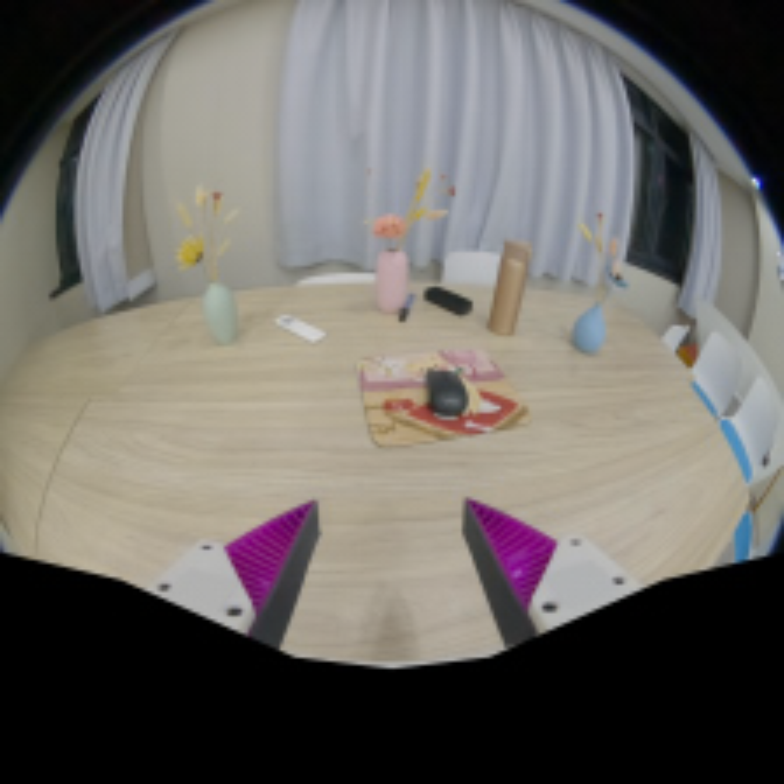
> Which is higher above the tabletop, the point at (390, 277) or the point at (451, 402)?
The point at (390, 277).
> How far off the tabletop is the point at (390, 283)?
80 millimeters.
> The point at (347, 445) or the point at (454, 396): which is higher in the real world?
The point at (454, 396).
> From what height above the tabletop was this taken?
322 millimeters.
